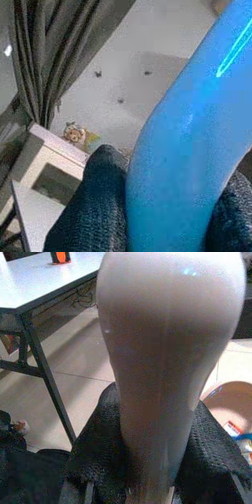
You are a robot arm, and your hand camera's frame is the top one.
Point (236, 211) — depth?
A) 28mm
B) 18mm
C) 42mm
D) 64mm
D
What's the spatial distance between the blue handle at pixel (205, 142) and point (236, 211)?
15mm.
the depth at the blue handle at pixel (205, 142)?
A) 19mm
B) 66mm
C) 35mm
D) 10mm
B
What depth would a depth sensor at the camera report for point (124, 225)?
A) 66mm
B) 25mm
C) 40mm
A
